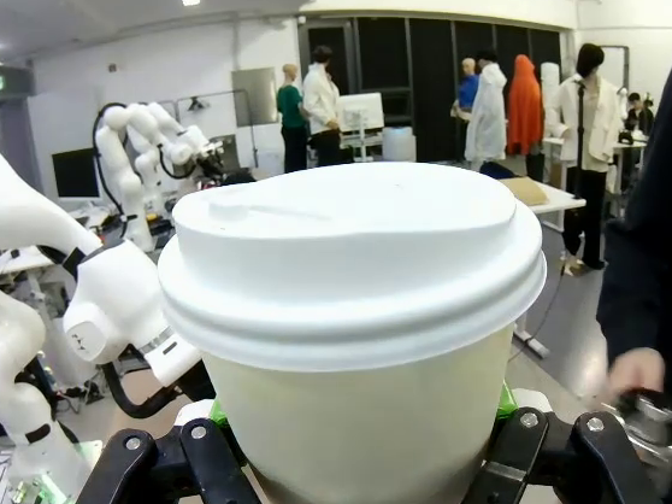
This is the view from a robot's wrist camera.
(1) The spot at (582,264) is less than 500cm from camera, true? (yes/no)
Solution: Yes.
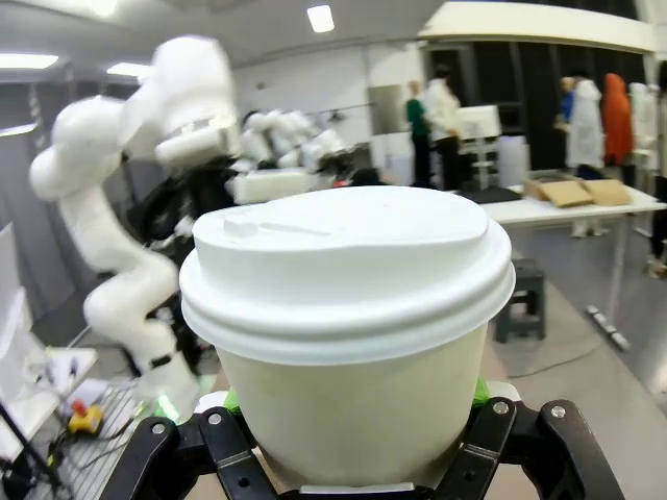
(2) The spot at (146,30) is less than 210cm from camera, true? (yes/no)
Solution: No.
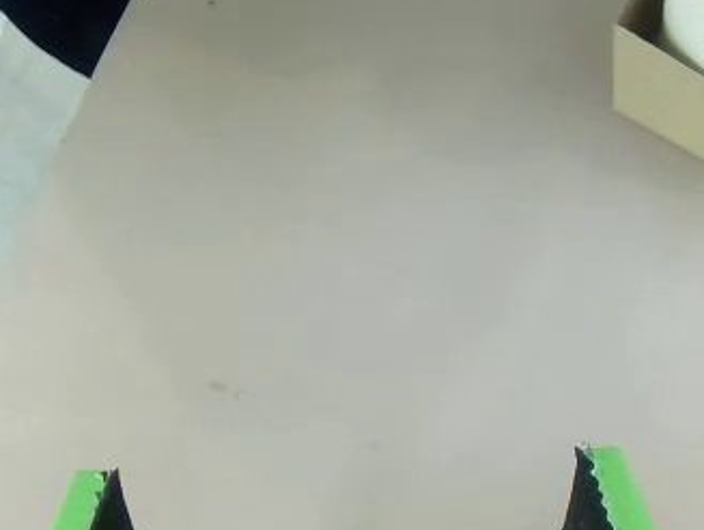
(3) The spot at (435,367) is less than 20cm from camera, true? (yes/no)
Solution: No.
